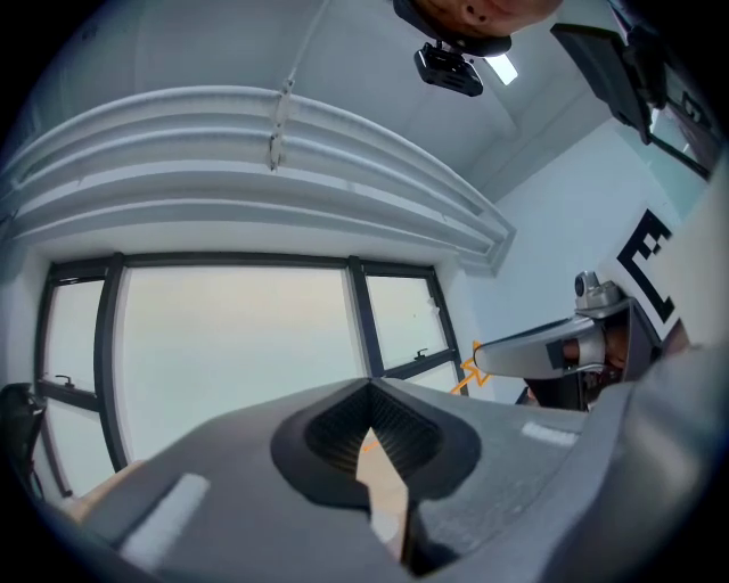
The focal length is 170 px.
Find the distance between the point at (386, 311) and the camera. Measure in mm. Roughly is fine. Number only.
1263
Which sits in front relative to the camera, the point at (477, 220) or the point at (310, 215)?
point at (310, 215)
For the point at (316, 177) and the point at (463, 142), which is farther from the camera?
point at (463, 142)
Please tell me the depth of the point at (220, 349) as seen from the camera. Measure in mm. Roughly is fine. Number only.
723
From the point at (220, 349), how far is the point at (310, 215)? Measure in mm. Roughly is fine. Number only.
883
